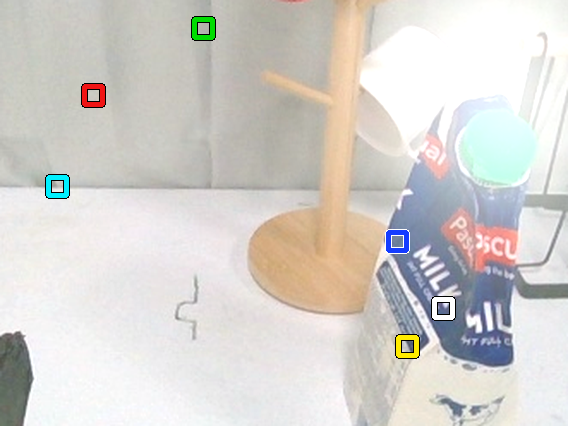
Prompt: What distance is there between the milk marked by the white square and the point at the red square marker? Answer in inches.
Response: 13.9 in

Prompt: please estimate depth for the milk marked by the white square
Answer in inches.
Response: 13.0 in

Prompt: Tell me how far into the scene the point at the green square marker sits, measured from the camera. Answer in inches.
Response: 20.9 in

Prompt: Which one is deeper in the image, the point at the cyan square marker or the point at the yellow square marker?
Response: the point at the cyan square marker

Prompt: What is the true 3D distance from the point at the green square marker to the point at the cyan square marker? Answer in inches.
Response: 8.5 in

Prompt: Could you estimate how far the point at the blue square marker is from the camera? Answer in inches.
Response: 14.7 in

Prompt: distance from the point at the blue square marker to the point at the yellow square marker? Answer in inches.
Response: 2.4 in

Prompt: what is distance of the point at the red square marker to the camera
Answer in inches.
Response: 21.9 in

